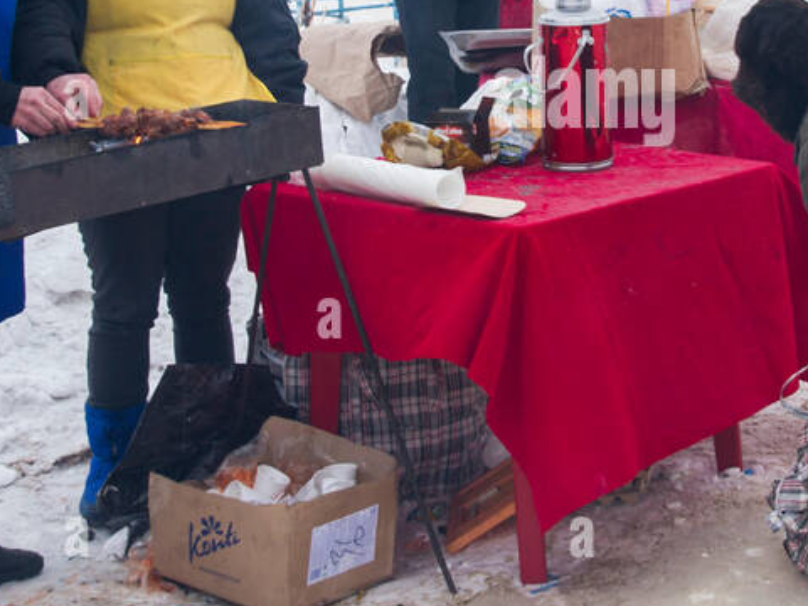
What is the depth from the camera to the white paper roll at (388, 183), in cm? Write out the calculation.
Edge pixels: (309, 170), (466, 193)
Actual span across the view ≈ 35.6 cm
Span in the image = sqrt((466 - 309)^2 + (193 - 170)^2) = 159 px
Focal length ≈ 1690 px
Distance from the camera = focal length * actual span / span in the image = 1690 * 35.6 / 159 = 378.4 cm
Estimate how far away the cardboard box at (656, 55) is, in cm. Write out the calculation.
Edge pixels: (607, 51), (701, 51)
Actual span across the view ≈ 26.4 cm
Span in the image = 701 - 607 = 94 px
Distance from the camera = focal length * actual span / span in the image = 1690 * 26.4 / 94 = 474.6 cm
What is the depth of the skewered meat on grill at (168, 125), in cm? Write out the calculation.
Edge pixels: (76, 129), (239, 122)
Actual span across the view ≈ 32.9 cm
Span in the image = sqrt((239 - 76)^2 + (129 - 122)^2) = 163 px
Distance from the camera = focal length * actual span / span in the image = 1690 * 32.9 / 163 = 341.1 cm
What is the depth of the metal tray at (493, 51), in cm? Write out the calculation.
Edge pixels: (444, 44), (533, 38)
Actual span across the view ≈ 26.0 cm
Span in the image = sqrt((533 - 444)^2 + (44 - 38)^2) = 89 px
Distance from the camera = focal length * actual span / span in the image = 1690 * 26.0 / 89 = 493.7 cm
